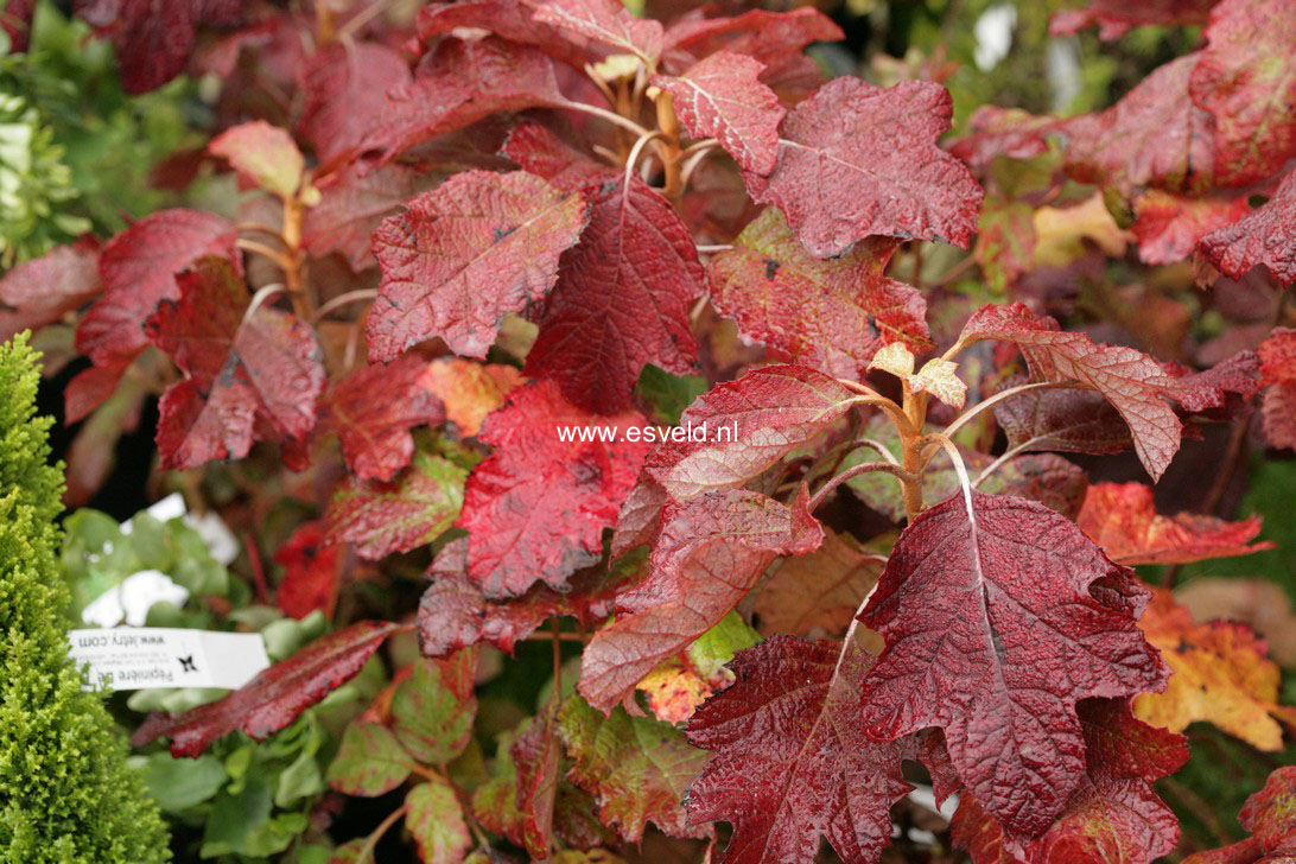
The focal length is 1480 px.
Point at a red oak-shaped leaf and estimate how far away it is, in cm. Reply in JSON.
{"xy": [1003, 647], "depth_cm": 57.9}
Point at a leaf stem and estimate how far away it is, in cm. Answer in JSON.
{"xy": [1008, 395], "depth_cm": 66.2}
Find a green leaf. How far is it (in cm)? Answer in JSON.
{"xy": [631, 768], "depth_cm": 68.2}
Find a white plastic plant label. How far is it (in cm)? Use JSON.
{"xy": [166, 659], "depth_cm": 74.7}
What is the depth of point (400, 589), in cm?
94.9
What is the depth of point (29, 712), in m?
0.631
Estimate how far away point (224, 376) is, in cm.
75.7
